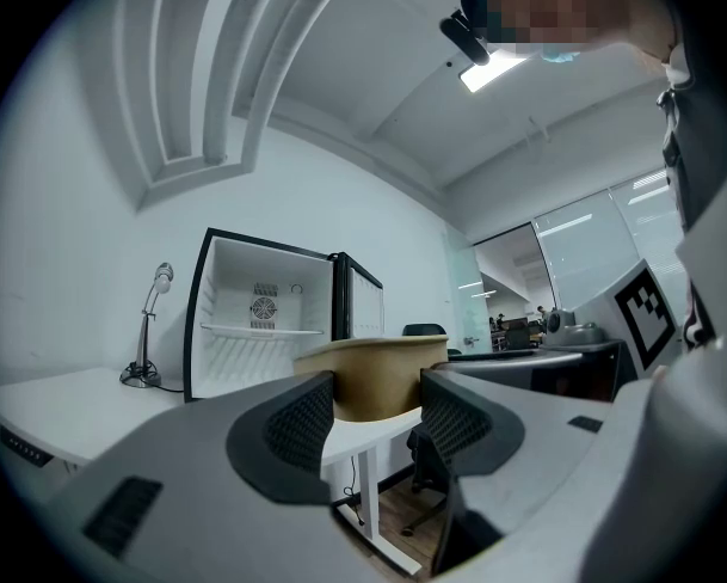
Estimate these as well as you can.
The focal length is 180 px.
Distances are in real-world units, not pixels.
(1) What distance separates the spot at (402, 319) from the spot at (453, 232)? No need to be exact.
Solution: Close to 6 feet.
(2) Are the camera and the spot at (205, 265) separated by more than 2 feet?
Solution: no
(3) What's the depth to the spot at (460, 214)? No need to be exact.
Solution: 8 feet or so.
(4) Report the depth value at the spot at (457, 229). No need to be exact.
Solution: The spot at (457, 229) sits about 8 feet away.
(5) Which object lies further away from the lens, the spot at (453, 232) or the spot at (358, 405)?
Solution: The spot at (453, 232) sits farther back.
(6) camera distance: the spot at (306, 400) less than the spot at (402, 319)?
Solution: yes
